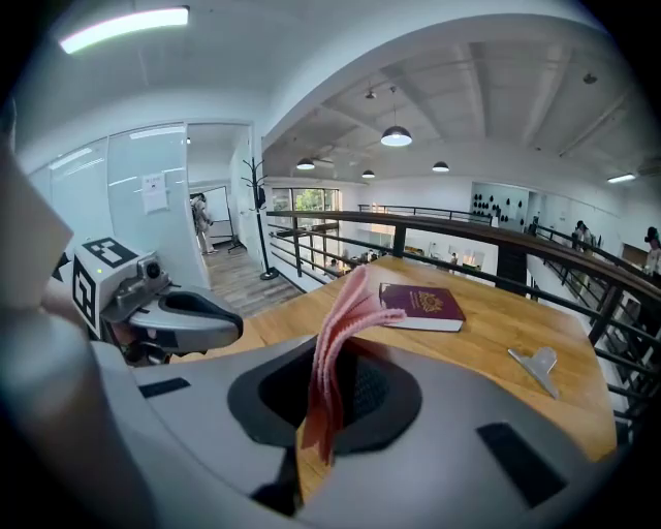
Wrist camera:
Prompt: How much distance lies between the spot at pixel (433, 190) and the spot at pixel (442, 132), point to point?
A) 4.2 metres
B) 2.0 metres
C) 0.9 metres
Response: B) 2.0 metres

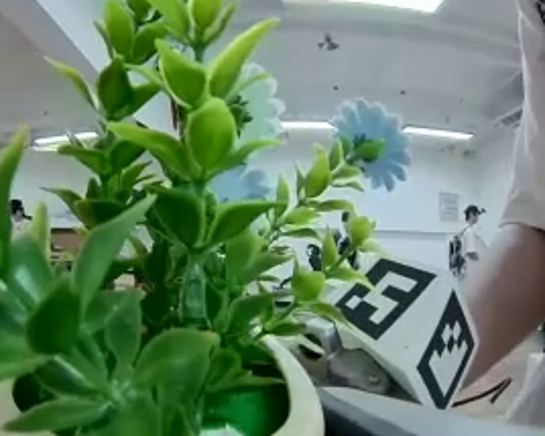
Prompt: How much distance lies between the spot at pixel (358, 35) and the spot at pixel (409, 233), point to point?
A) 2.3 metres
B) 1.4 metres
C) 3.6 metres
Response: C) 3.6 metres

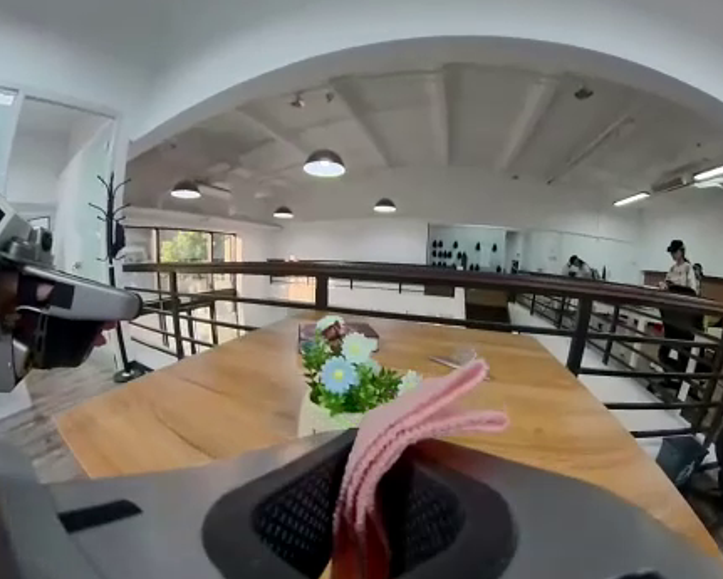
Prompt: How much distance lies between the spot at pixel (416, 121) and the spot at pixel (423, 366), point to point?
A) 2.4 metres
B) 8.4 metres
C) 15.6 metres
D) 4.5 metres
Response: D) 4.5 metres

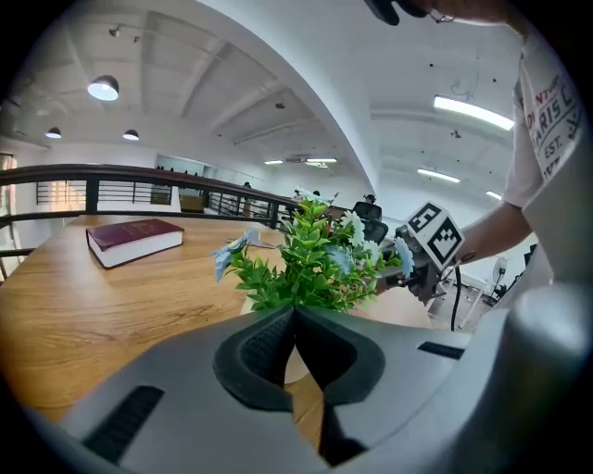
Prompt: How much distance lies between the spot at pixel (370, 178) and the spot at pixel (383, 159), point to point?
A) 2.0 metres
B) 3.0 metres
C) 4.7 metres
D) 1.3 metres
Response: D) 1.3 metres

